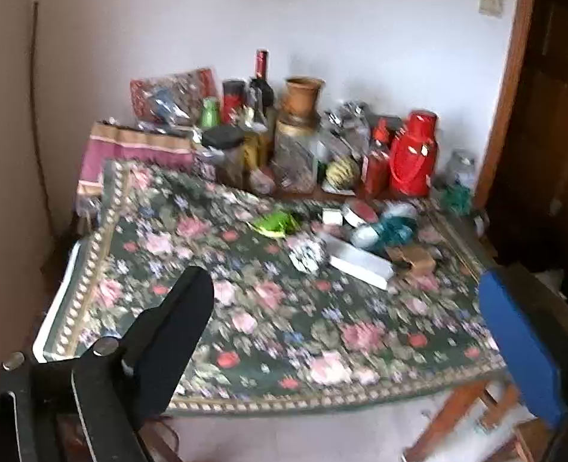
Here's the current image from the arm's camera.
(1) If I'm looking through this camera, how far away is the floral tablecloth near (249, 324) in mm? Return JSON.
Solution: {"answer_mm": 511}
(2) depth from camera for the surface at (457, 138)
Answer in mm. Return JSON.
Solution: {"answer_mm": 1103}
(3) What's the depth of the surface at (83, 294) in this frame in mm? Return JSON.
Solution: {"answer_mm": 528}
